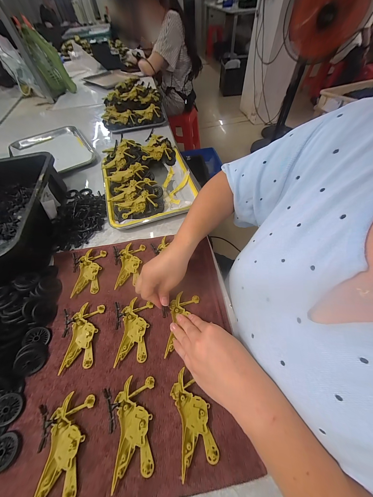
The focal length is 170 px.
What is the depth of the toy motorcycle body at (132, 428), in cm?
23.7
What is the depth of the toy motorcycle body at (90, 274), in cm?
37.0
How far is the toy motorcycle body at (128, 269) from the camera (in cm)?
37.5
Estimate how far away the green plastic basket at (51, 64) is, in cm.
96.4
